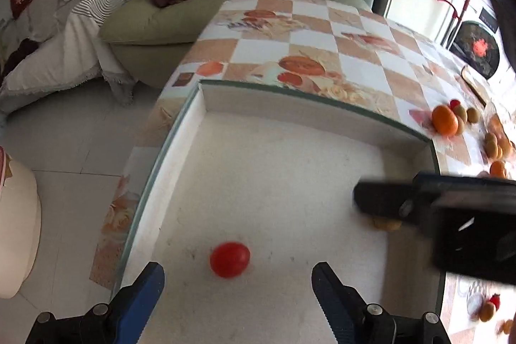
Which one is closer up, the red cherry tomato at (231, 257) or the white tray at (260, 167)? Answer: Pretty sure it's the red cherry tomato.
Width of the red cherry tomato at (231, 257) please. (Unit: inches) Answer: Just about 0.9 in.
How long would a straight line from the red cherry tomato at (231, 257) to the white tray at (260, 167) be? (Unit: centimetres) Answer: It's about 7.3 cm.
